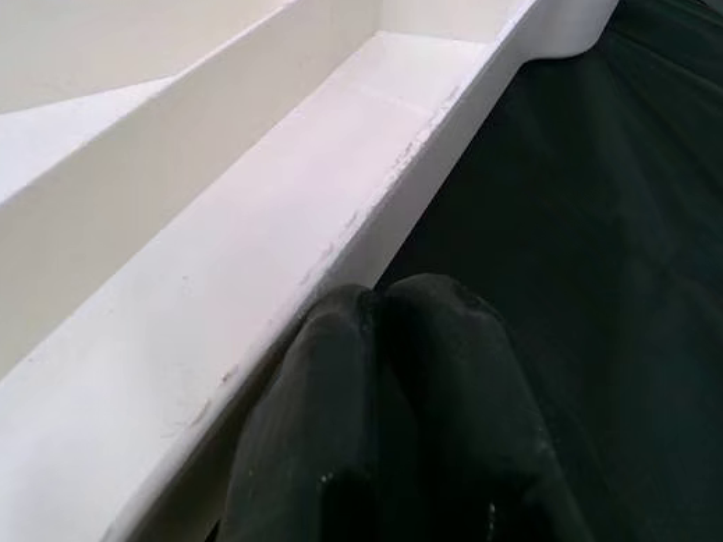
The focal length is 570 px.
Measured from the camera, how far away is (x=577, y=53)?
0.832 feet

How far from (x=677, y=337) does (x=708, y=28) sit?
0.232 metres

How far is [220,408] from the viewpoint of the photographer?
76mm

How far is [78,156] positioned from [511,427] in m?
0.099

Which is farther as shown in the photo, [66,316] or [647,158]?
[647,158]

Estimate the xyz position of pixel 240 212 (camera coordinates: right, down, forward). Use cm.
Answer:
(-3.4, -1.7, 15.8)

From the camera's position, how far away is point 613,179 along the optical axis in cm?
20.6

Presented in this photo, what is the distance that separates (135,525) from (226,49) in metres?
0.123

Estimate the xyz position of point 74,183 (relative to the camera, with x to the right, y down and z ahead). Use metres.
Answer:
(-0.060, -0.018, 0.114)

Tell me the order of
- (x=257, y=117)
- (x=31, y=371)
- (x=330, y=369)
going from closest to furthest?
(x=330, y=369)
(x=31, y=371)
(x=257, y=117)

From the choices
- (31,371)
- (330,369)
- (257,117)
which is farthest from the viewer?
(257,117)

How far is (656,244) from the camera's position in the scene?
0.607 feet

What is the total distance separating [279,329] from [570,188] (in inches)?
5.73

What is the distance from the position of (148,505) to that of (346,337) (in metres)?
0.030

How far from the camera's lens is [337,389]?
63 mm

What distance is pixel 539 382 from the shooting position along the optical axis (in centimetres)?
6.6

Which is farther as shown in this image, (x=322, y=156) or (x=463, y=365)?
(x=322, y=156)

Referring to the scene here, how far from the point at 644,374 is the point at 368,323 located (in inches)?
4.11

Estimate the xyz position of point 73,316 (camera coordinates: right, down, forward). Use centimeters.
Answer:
(-6.7, 1.1, 12.9)

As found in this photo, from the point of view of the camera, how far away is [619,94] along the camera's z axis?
0.250 meters

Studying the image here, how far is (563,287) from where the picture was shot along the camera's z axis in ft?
0.544

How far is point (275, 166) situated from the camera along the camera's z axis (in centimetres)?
17.4

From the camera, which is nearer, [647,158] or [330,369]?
[330,369]
